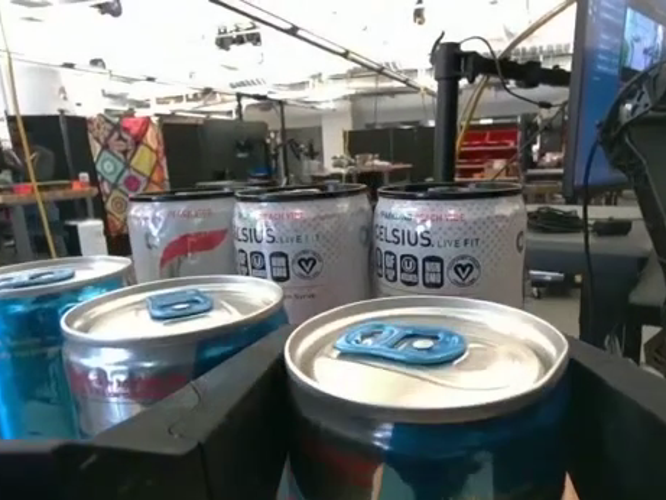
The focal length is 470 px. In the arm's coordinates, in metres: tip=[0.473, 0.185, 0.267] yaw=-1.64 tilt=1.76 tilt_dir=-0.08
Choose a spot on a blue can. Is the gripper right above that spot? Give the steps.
Blue can: at (428, 347)
Where the gripper would land: (418, 346)
Offset right in the picture ≈ 0.000 m
Offset up in the picture ≈ -0.021 m
Picture right, in the arm's axes = (cos(yaw), sin(yaw)) = (cos(-1.64), sin(-1.64)) = (-0.069, -0.998)
Picture up, in the arm's axes = (-sin(yaw), cos(yaw)) = (0.998, -0.069)
Move = offset right * picture right + offset up * picture up = 0.000 * (-0.069, -0.998) + (-0.021) * (0.998, -0.069) = (-0.021, 0.001) m
New position = tip + move = (0.473, 0.185) + (-0.021, 0.001) = (0.452, 0.186) m
Length of the move = sqrt((-0.021)^2 + 0.001^2) = 0.021 m
Lined up (within 0.02 m)? 0.021 >= 0.02, so no
